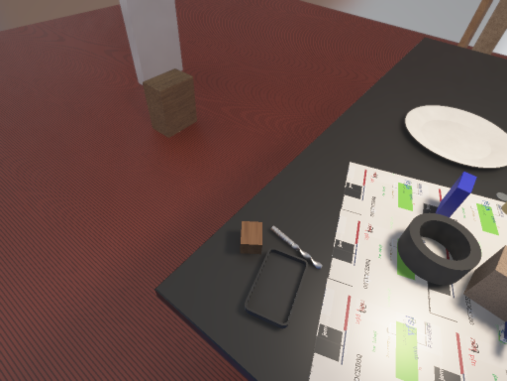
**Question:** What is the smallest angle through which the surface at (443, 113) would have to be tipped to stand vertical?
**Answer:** 71 degrees

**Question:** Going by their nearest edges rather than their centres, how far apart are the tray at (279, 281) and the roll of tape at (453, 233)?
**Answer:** 164 mm

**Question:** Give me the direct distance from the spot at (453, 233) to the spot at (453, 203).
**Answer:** 61 mm

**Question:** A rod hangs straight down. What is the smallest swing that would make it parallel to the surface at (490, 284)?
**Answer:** 0 degrees

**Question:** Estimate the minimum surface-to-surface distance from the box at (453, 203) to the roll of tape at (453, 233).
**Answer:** 40 mm

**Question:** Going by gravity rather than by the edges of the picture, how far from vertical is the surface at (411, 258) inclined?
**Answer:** 0 degrees

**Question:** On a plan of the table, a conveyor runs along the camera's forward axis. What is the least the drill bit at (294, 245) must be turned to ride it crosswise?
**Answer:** 45 degrees

